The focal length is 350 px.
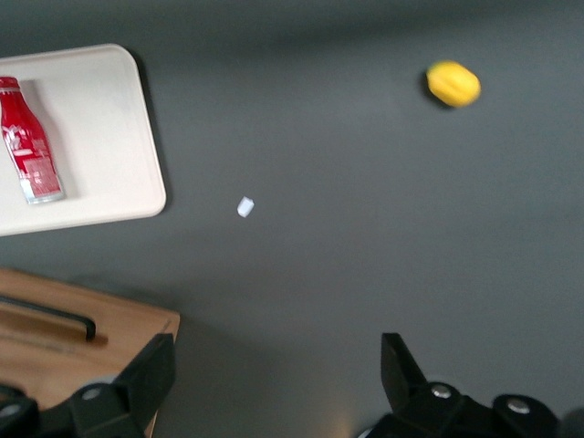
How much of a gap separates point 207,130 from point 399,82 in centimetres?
31.7

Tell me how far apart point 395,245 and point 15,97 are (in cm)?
65.0

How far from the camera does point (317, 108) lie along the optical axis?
565 mm

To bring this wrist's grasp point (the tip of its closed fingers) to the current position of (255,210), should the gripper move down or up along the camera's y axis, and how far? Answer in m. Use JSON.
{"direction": "up", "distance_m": 0.069}

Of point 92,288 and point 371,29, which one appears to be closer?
point 371,29

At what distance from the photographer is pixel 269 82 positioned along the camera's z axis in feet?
1.817

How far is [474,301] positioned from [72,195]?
0.745 meters

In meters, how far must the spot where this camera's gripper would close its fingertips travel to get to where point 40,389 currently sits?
0.431

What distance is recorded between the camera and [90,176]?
23.01 inches

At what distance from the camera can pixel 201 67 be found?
0.546m

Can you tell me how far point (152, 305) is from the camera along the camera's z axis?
646 mm

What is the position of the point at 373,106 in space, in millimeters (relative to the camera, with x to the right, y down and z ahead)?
(125, -183, 567)

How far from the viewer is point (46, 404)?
0.408 m

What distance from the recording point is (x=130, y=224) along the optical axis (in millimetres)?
607

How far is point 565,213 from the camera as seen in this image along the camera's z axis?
620 millimetres

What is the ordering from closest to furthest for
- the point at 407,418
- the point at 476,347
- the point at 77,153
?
1. the point at 407,418
2. the point at 77,153
3. the point at 476,347

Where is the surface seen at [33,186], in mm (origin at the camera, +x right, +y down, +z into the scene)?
(-417, -52, 552)

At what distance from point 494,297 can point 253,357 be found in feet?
1.550

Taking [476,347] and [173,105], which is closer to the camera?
[173,105]

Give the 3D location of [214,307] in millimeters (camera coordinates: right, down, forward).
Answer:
(-150, 164, 650)

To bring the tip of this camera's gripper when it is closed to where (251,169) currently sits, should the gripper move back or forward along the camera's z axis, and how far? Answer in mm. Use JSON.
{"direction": "forward", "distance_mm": 432}

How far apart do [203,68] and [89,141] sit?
22.3cm

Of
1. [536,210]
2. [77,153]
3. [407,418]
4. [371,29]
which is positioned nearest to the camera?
[407,418]

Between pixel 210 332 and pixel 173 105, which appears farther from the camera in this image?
pixel 210 332

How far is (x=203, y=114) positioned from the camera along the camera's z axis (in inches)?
22.18

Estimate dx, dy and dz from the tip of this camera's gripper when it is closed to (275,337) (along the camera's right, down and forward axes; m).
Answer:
(-0.030, 0.171, 0.513)

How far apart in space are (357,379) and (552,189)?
1.647 feet
